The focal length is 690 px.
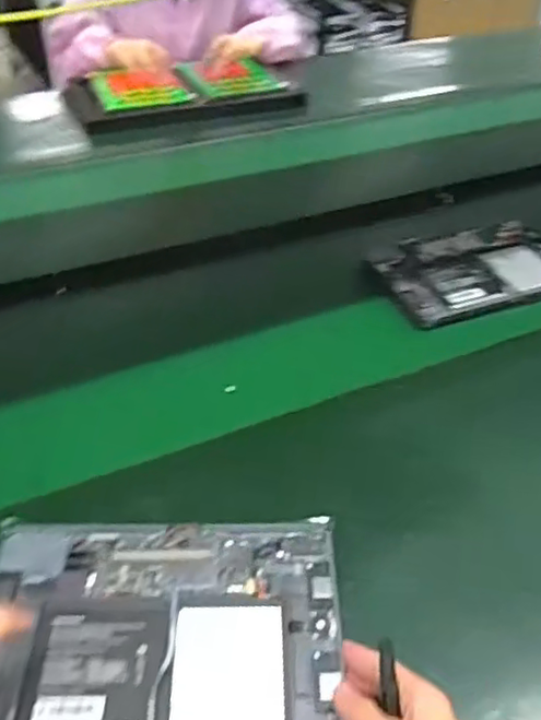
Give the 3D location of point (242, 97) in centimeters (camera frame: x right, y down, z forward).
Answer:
(-5.4, -50.1, 129.7)

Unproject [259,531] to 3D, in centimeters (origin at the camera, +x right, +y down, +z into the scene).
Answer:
(-0.9, 13.8, 56.2)

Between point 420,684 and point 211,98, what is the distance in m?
1.105

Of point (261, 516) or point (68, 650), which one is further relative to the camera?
point (261, 516)

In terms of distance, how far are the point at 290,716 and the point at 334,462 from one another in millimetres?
231

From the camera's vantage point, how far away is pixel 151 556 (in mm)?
544

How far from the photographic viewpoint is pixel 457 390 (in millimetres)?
693

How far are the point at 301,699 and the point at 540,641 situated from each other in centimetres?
20.3

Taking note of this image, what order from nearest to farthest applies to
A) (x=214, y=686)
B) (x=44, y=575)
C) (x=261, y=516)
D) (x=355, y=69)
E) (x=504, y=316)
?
(x=214, y=686), (x=44, y=575), (x=261, y=516), (x=504, y=316), (x=355, y=69)

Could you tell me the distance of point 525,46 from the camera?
169.2cm

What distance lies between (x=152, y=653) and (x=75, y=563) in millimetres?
97

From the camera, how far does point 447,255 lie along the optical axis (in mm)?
868

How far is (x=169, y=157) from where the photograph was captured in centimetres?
130.9

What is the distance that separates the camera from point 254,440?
25.70 inches

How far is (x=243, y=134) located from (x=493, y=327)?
0.738 meters

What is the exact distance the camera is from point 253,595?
51.9cm

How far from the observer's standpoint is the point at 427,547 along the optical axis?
58.5cm

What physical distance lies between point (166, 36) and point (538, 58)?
92.1 cm

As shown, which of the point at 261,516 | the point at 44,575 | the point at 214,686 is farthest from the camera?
the point at 261,516

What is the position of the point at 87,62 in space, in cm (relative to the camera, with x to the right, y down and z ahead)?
(-36.5, -59.4, 136.3)

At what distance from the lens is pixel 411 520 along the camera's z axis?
60.2 centimetres

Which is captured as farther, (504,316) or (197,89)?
(197,89)

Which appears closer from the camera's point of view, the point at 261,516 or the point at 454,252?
the point at 261,516
